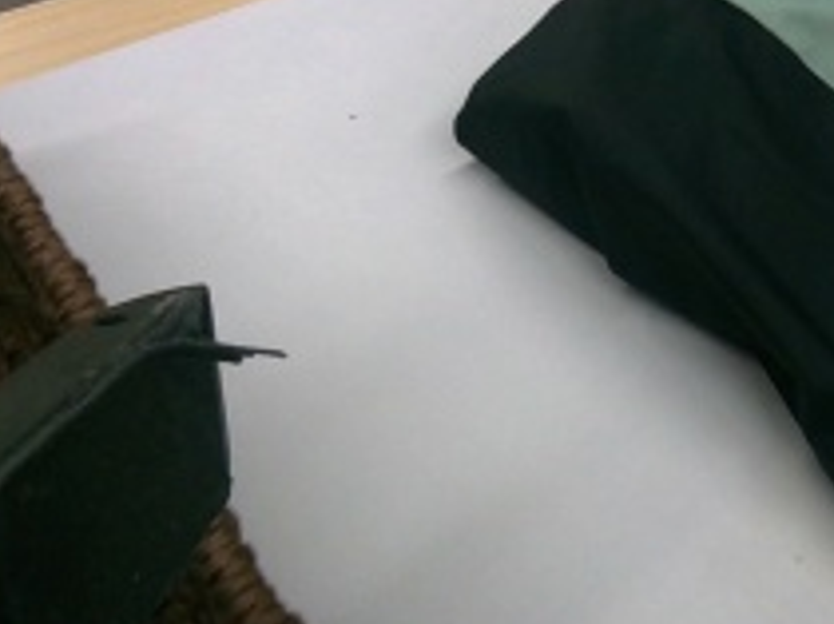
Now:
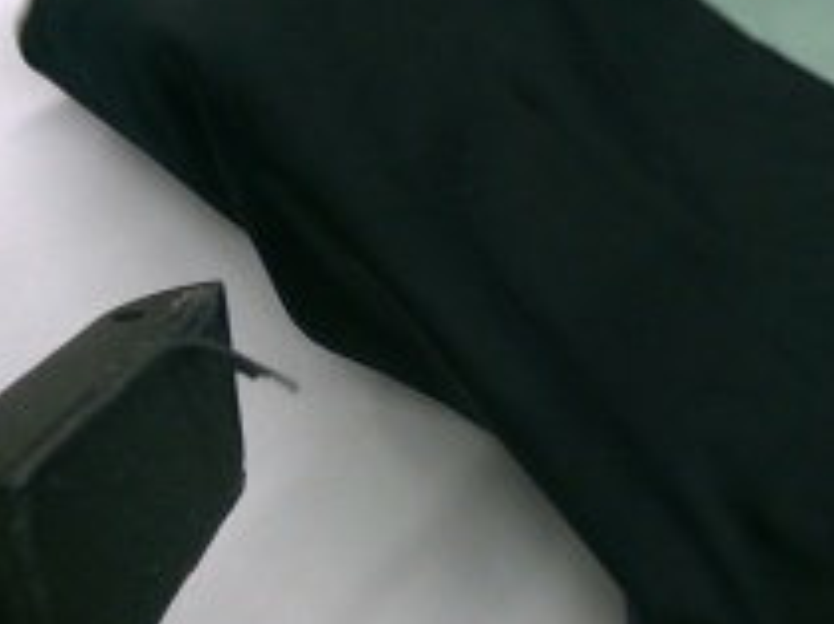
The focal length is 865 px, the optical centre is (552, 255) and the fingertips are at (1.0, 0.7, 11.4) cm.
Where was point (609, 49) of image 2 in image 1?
[788, 119]
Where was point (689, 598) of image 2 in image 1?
out of view
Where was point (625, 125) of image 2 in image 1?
[798, 157]
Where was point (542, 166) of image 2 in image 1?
[751, 174]
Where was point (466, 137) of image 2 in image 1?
[709, 158]
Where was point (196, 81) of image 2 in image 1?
[565, 133]
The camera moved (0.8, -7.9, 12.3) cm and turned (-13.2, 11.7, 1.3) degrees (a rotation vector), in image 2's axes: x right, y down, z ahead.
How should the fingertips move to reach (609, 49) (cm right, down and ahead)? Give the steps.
Same point in image 1: (788, 119)
Lens distortion: small
With the camera's turn undone = (788, 119) rotated by (13.2, -11.7, -1.3) degrees = (609, -92)
Disparity in y = -92 - 49 = -141 px
Pixels from centre = -92 - 255 = -347 px
Depth = (focal length · move down - pixels from centre · move ahead) / disparity = (865 · (-7.9) - (-347) · 12.3) / (-141) = (-6833.5 - (-4268.1)) / (-141) = -2565.4 / (-141) = 18.2 cm
Right of the camera = (x - centre x) · depth / focal length = (609 - 552) · 18.2 / 865 = 1.2 cm
Down from the camera = (y - centre y) · depth / focal length = (49 - 255) · 18.2 / 865 = -4.3 cm
From the fingertips = (right, down, depth) - fingertips = (1.2, -4.3, 18.2) - (1.0, 0.7, 11.4) = (0.2, -5.0, 6.8) cm
Between the fingers? no
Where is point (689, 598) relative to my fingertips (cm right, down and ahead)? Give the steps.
Same point in image 1: out of view, so can't triangulate
Depth ≈ 14.4 cm
Right of the camera = (x - centre x) · depth / focal length = (689 - 552) · 14.4 / 865 = 2.3 cm
Down from the camera = (y - centre y) · depth / focal length = (598 - 255) · 14.4 / 865 = 5.7 cm
From the fingertips = (right, down, depth) - fingertips = (2.3, 5.7, 14.4) - (1.0, 0.7, 11.4) = (1.3, 5.0, 3.0) cm
Between the fingers? no
